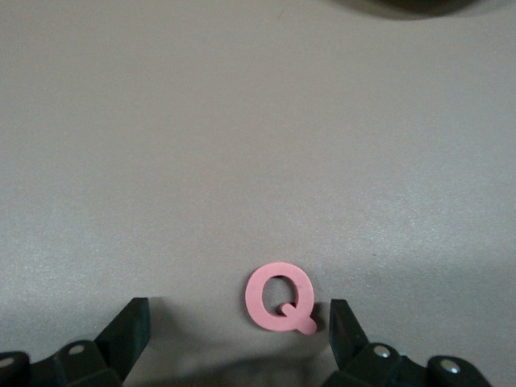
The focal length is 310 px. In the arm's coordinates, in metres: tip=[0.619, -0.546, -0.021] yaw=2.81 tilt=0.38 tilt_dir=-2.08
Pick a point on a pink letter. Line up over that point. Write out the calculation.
Pink letter: pixel (296, 318)
Going straight down, the gripper lands at: (240, 315)
Offset right in the image ~ 0.027 m
Offset up in the image ~ 0.000 m
Image right, in the arm's axes = (cos(yaw), sin(yaw)) = (cos(2.81), sin(2.81)) = (-0.946, 0.326)
Image up, in the arm's axes = (-sin(yaw), cos(yaw)) = (-0.326, -0.946)
Move = offset right * image right + offset up * image up = 0.027 * (-0.946, 0.326) + 0.000 * (-0.326, -0.946) = (-0.026, 0.009) m
Goal = tip + move = (0.619, -0.546) + (-0.026, 0.009) = (0.593, -0.537) m
Length of the move = sqrt((-0.026)**2 + 0.009**2) = 0.028 m
Already lined up (within 0.02 m)? 0.028 >= 0.02, so no
